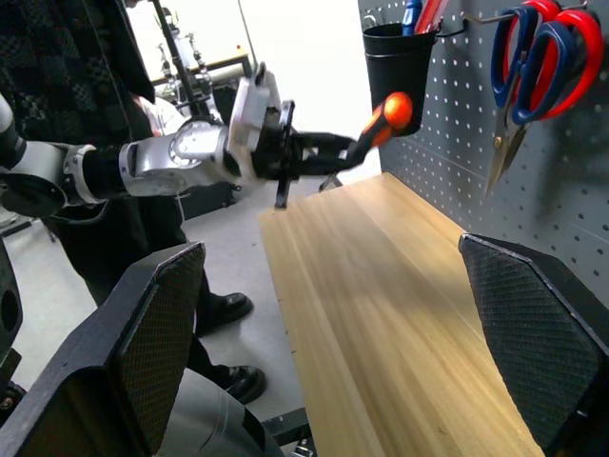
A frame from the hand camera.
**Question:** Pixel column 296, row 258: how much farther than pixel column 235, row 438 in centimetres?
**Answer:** 10.8 cm farther.

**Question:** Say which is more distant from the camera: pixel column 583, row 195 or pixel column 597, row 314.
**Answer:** Pixel column 583, row 195 is farther.

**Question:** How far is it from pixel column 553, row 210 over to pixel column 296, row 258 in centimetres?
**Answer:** Approximately 33.4 cm.

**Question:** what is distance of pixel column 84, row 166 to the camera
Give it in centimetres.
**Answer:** Maybe 40.8 cm.

